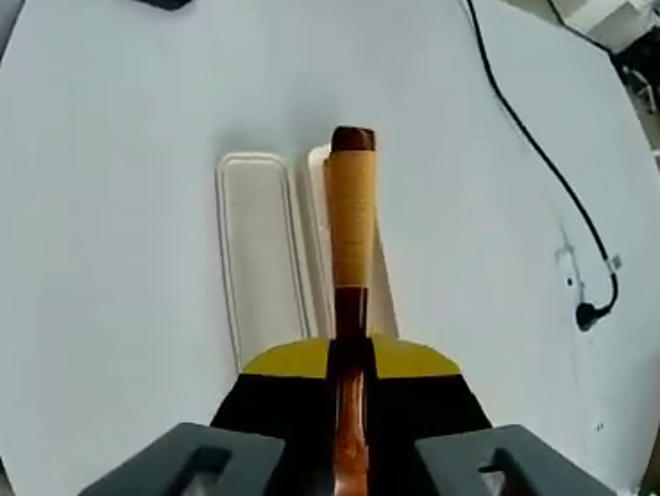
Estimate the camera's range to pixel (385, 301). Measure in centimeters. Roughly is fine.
Depth: 28 cm.
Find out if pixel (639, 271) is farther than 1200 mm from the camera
no
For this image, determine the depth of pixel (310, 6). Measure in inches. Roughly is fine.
Somewhere near 14 in.
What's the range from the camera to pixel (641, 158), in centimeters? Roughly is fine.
Looks like 63 cm.
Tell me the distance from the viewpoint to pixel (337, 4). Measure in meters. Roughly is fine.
Close to 0.36 m.
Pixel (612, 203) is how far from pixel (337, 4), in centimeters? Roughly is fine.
The distance is about 53 cm.
